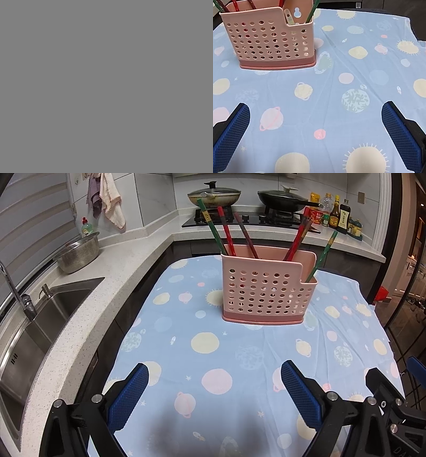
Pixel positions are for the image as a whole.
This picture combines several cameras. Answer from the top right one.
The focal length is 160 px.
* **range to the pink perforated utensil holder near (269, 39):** 296 mm
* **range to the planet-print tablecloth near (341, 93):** 307 mm
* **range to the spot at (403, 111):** 272 mm
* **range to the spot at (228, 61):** 379 mm
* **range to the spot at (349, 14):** 488 mm
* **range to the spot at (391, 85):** 313 mm
